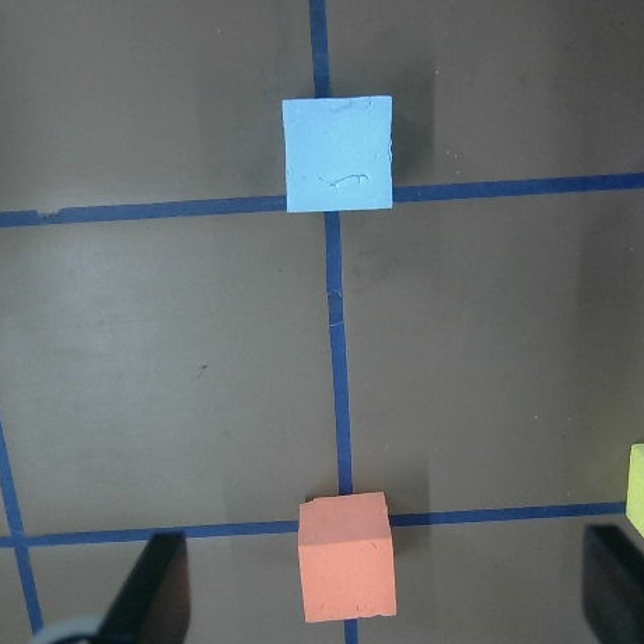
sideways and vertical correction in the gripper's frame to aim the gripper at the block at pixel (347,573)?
Left: 0.3 cm; down: 14.4 cm

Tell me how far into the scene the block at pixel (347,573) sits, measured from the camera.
42.5 cm

